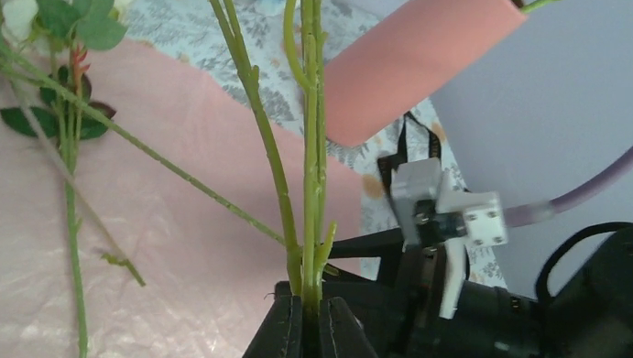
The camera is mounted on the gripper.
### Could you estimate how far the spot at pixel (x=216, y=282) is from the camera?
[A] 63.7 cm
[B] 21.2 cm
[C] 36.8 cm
[C]

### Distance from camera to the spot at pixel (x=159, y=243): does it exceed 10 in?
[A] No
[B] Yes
[B]

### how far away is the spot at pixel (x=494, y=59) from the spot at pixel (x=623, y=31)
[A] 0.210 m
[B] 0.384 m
[A]

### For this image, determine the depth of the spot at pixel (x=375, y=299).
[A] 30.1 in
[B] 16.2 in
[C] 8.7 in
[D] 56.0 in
[C]

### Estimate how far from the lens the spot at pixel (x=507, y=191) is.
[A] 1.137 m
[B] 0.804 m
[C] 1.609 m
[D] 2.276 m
[B]

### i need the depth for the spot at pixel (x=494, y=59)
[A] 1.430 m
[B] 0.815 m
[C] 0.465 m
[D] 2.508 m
[B]

